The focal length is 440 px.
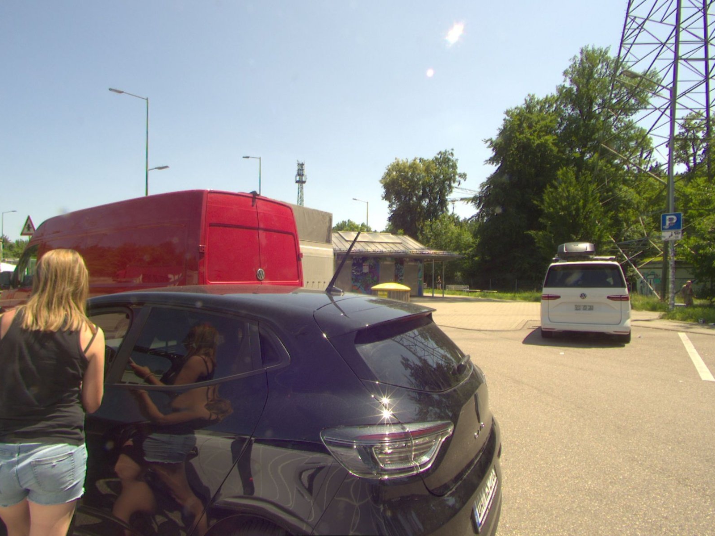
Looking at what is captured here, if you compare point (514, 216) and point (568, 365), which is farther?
point (514, 216)

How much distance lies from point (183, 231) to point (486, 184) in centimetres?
5625

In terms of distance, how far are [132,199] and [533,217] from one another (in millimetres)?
53473

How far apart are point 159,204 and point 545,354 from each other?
298 inches

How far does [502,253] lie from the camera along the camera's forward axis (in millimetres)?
58943

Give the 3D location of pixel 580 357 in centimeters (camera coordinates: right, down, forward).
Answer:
(424, 164, 860)

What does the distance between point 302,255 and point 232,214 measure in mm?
1319

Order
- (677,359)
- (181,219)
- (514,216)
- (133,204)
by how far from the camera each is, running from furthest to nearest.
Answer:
1. (514,216)
2. (677,359)
3. (133,204)
4. (181,219)

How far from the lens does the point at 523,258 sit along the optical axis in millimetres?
50045

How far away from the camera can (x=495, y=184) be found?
173 ft

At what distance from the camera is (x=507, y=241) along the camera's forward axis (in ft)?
173

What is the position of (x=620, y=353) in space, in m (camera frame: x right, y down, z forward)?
(5.29, 1.66, 9.15)

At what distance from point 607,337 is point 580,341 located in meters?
1.62

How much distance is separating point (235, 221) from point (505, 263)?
53657mm

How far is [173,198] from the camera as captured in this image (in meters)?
5.18

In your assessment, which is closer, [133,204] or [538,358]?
[133,204]

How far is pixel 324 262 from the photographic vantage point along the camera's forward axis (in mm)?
9250

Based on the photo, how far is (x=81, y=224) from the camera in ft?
21.0

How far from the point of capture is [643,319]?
16.3m

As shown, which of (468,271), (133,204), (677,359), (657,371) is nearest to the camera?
(133,204)

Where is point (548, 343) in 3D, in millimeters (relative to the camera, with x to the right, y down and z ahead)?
(4423, 1700, 10445)

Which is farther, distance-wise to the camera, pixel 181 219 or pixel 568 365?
pixel 568 365

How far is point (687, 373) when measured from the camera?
7207 mm
